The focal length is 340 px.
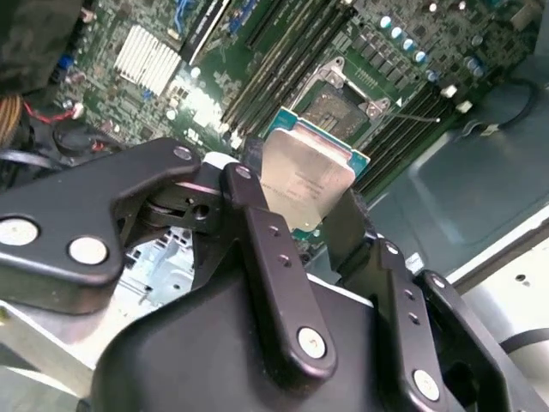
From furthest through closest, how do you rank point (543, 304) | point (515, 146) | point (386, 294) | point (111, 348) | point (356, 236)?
point (543, 304), point (515, 146), point (356, 236), point (386, 294), point (111, 348)

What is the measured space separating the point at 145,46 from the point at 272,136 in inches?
8.16

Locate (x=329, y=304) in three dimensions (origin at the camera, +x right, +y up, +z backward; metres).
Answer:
(0.014, -0.025, -0.084)

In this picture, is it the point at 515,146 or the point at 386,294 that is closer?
the point at 386,294

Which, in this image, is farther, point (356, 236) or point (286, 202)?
point (286, 202)

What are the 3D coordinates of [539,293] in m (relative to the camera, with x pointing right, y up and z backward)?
(0.297, -0.100, -0.376)

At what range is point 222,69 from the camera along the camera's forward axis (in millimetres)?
296

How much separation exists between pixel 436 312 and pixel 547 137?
0.189 metres

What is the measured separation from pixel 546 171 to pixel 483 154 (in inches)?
2.55

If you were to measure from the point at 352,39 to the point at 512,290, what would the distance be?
320 millimetres

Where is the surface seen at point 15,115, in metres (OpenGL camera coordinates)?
(-0.204, 0.070, -0.266)

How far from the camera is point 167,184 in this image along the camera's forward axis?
0.311 feet

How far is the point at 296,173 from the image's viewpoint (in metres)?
0.146

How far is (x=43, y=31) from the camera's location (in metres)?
0.231

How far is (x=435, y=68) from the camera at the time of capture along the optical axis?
0.286 metres

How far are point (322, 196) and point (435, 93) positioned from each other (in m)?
0.208

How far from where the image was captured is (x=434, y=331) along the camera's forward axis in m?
0.104

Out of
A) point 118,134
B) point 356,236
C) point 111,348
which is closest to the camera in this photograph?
point 111,348

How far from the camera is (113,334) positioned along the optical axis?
61 millimetres

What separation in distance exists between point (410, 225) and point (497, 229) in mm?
79

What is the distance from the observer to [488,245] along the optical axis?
0.201m

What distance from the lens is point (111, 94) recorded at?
31.0 cm

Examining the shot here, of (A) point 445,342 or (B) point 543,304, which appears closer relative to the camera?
(A) point 445,342
